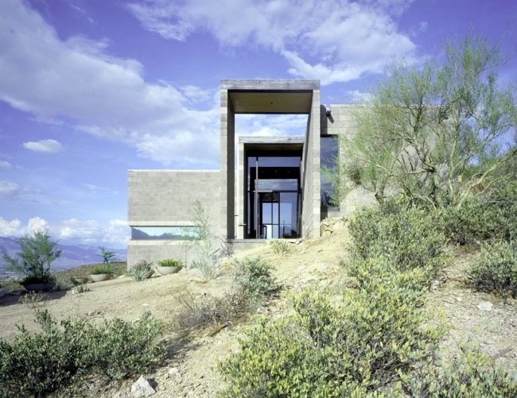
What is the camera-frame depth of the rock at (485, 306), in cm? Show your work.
Opposite edges: (477, 305), (492, 307)
Real span across the view ≈ 17.6 cm
Span in the image = sqrt((492 - 477)^2 + (307 - 305)^2) = 15 px
Focal length ≈ 380 px
Distance from the camera = focal length * real span / span in the image = 380 * 17.6 / 15 = 445.9 cm
